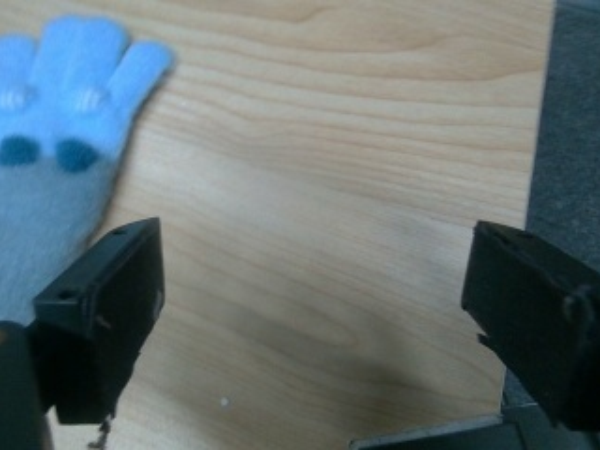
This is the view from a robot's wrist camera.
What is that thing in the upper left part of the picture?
A fuzzy glove
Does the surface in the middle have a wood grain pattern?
Yes, it does.
How long would a straight line from pixel <23, 109> to the grey cuff near <8, 197> be? In centimeters, please.
About 3.8 centimeters
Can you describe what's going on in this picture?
A robot's black gripper jaws are held open above a surface with a light wood grain. A fuzzy blue and grey item, which looks like a knitted glove, lies at the left. A dark, textured grey area runs along the right edge.
Estimate how far from the lens pixel <383, 122> is. In centimeters, please.
About 15.6 centimeters
What's the range from the camera to the grey cuff near <8, 197>? In centimeters, please.
About 12.6 centimeters
